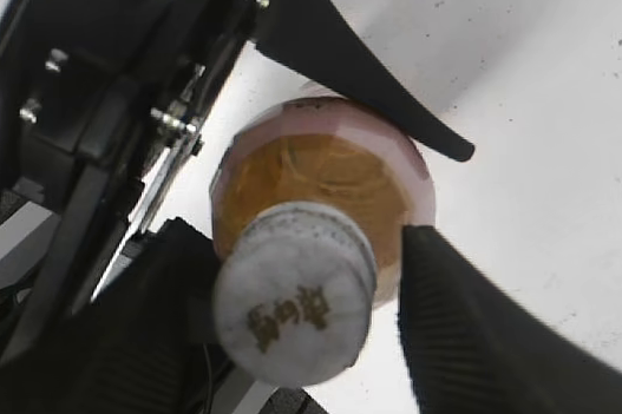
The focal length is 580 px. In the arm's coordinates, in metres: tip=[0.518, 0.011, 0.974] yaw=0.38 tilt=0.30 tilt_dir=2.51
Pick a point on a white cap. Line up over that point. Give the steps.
White cap: pixel (293, 302)
Spot straight below the gripper: (295, 273)
Offset right in the picture ≈ 0.003 m
Offset up in the picture ≈ 0.003 m
Picture right, in the arm's axes = (cos(yaw), sin(yaw)) = (cos(0.38), sin(0.38)) = (0.929, 0.371)
Picture up, in the arm's axes = (-sin(yaw), cos(yaw)) = (-0.371, 0.929)
Move = offset right × picture right + offset up × picture up = 0.003 × (0.929, 0.371) + 0.003 × (-0.371, 0.929) = (0.002, 0.004) m
Goal = tip + move = (0.518, 0.011) + (0.002, 0.004) = (0.520, 0.015) m
Distance to move = √(0.002² + 0.004²) = 0.004 m
Lined up before moving (within 0.02 m)? 0.004 < 0.02, so yes
